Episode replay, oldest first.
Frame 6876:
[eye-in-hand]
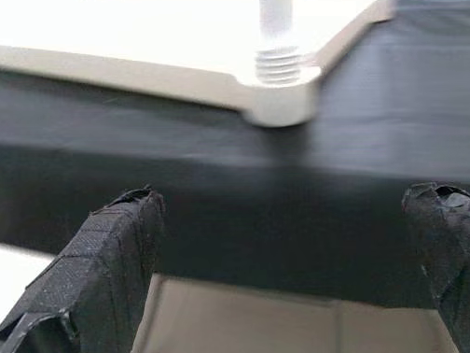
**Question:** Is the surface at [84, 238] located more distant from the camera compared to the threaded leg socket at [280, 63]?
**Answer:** Nope

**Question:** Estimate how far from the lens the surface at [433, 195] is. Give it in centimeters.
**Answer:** 9.0 cm

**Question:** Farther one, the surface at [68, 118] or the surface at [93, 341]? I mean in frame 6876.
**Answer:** The surface at [68, 118]

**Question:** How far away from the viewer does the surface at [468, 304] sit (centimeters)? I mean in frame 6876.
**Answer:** 7.6 cm

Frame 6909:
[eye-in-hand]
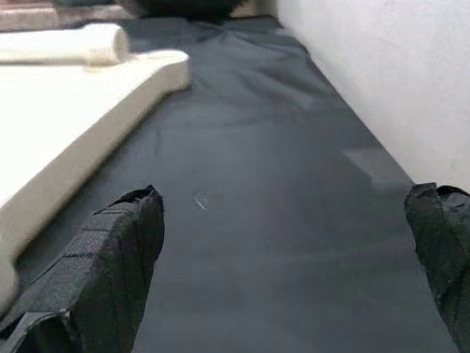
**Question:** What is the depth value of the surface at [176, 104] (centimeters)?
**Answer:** 43.3 cm

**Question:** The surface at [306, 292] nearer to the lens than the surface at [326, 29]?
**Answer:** Yep

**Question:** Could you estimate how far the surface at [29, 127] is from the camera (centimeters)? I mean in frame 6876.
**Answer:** 31.0 cm

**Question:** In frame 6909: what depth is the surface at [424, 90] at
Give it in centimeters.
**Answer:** 33.0 cm

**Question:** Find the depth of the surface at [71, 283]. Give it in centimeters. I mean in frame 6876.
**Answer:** 6.5 cm

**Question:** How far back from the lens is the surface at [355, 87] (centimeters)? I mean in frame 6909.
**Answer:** 46.8 cm

